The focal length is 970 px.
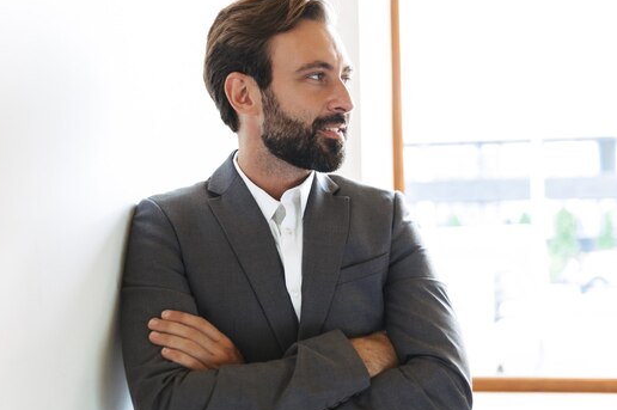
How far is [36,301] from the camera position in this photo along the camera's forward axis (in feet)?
4.51

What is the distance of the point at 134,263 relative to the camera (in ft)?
5.82

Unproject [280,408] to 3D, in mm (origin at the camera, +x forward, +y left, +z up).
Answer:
(1607, 47, -337)

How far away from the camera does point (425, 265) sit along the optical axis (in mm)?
1918

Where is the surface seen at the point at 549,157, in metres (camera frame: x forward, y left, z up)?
(3.37, -0.84, 0.17)

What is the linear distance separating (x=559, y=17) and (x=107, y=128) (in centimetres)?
212

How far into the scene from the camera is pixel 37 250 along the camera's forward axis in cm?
138

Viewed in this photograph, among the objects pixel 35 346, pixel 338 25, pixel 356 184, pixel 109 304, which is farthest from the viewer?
pixel 338 25

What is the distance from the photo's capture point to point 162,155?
6.60 ft

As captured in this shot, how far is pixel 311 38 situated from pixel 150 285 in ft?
1.91

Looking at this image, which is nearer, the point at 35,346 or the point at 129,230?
the point at 35,346

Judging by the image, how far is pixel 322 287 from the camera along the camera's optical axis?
1.83 metres

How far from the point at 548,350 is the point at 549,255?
331 mm

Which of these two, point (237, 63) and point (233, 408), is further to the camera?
point (237, 63)

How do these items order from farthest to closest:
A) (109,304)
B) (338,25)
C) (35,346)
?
1. (338,25)
2. (109,304)
3. (35,346)

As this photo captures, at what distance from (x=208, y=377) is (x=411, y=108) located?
1982mm

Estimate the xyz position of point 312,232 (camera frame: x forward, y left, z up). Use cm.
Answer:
(189, -1, -5)

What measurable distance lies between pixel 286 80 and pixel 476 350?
1773 mm

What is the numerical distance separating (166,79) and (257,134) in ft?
0.79

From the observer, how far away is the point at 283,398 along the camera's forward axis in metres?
1.61

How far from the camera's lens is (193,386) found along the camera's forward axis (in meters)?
1.62

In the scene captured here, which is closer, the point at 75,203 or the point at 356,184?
the point at 75,203

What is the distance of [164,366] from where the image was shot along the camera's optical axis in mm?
1661
